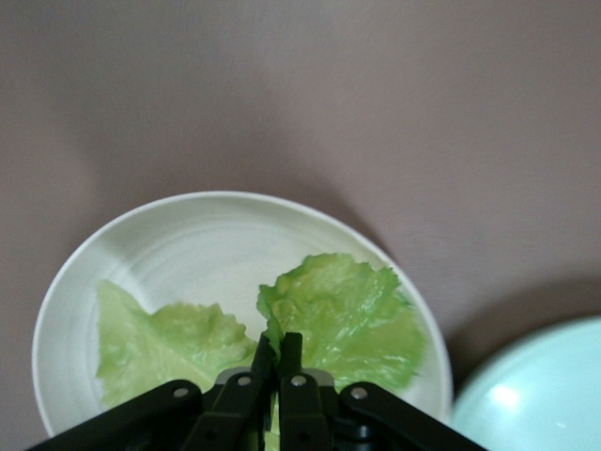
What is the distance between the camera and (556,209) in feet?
0.622

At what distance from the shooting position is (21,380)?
238mm

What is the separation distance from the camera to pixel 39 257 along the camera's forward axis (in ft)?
0.714

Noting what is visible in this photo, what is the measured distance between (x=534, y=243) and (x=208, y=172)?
0.180 meters

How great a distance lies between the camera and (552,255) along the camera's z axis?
195 millimetres

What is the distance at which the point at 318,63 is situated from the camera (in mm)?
183

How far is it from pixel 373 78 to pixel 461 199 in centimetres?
7.8

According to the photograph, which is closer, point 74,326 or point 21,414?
point 74,326

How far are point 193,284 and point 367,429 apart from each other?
13.3cm

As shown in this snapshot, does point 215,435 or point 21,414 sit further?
point 21,414

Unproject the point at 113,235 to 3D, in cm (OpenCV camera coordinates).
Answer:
(-9.5, 0.3, 18.1)

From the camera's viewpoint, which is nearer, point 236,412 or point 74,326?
point 236,412

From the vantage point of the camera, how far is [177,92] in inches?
7.52

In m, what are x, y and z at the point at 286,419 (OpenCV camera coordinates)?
(-0.004, 0.048, 0.092)

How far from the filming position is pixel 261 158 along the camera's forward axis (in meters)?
0.195

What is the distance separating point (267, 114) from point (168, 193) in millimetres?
71

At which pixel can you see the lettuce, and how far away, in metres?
(342,315), 0.182 metres

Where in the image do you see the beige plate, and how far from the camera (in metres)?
(188, 244), 0.198 metres

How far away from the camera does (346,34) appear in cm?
17.9
